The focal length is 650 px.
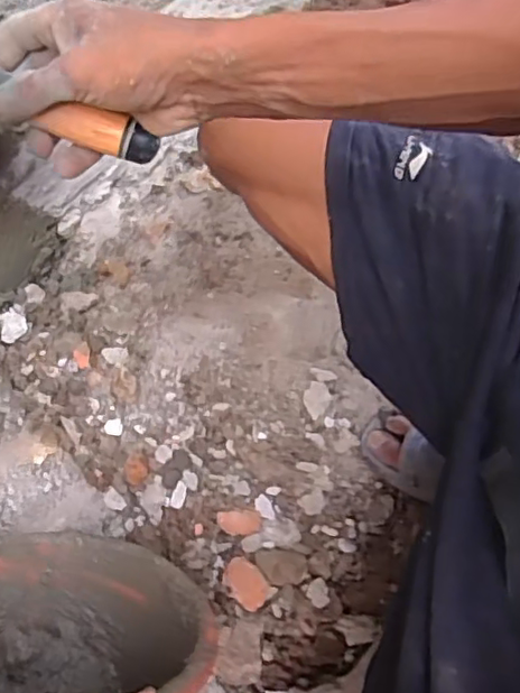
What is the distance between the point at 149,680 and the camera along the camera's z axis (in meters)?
0.571

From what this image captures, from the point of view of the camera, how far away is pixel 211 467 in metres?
0.711

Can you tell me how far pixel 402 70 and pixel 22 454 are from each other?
20.13 inches

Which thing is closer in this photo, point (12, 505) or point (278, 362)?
point (12, 505)

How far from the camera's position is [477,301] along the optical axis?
499mm

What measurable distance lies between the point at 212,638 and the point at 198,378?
33.5 centimetres

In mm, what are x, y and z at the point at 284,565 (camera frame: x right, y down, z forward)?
(19, 222, 675)

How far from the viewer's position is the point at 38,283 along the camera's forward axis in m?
0.775

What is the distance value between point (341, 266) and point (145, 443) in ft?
0.960

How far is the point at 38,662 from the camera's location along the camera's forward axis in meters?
0.533

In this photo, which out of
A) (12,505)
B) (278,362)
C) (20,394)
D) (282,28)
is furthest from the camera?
(278,362)

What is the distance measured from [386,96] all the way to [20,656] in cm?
49.8

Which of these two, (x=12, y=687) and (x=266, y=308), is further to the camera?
(x=266, y=308)

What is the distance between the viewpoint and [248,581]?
0.663 metres

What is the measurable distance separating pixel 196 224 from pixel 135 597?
46.5 centimetres

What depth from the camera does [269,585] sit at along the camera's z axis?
66.5 centimetres

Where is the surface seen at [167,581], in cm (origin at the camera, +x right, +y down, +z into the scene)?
(-8.0, 19.6, 53.9)

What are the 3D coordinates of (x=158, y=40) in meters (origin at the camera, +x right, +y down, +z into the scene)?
(-0.056, -0.164, 0.345)

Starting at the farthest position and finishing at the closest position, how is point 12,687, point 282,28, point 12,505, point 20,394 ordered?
point 20,394
point 12,505
point 12,687
point 282,28

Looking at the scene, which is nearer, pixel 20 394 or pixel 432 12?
pixel 432 12

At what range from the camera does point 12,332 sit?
718mm

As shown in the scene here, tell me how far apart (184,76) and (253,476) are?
18.15 inches

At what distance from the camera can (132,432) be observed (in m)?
0.709
